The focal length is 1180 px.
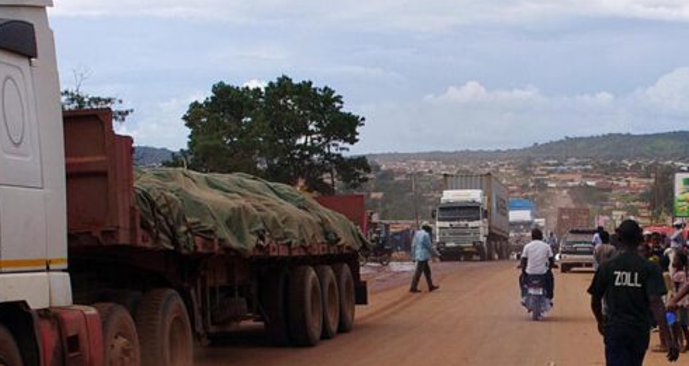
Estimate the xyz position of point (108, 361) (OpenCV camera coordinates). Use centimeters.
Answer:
(-202, 153, 1001)

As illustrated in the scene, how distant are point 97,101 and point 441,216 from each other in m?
29.0

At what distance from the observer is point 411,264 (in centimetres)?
5018

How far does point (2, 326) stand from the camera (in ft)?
26.9

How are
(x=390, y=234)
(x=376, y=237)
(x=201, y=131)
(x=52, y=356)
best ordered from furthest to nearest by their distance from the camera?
(x=390, y=234), (x=201, y=131), (x=376, y=237), (x=52, y=356)

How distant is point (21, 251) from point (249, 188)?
8.03 metres

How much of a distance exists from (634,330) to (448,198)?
50590 mm

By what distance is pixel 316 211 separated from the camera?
18289mm

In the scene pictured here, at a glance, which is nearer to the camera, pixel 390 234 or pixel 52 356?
pixel 52 356

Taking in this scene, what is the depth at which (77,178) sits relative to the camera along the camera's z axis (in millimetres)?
10024

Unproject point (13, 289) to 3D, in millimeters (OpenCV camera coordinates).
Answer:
(-2353, 758, 8284)

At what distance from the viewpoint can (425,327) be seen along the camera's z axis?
19834mm

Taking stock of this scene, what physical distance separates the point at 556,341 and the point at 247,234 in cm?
611

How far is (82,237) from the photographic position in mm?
10014

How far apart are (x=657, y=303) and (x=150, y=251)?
482 centimetres

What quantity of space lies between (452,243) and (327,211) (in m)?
40.0

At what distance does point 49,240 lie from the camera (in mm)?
9021

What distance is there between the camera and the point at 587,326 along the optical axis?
20.5m

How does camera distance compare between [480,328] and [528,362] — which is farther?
[480,328]

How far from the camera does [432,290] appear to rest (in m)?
30.0

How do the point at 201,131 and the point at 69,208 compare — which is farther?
the point at 201,131

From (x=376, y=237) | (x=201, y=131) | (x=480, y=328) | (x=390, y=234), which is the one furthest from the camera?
(x=390, y=234)

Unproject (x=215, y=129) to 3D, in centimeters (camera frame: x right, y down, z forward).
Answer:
(-534, -221, 4864)
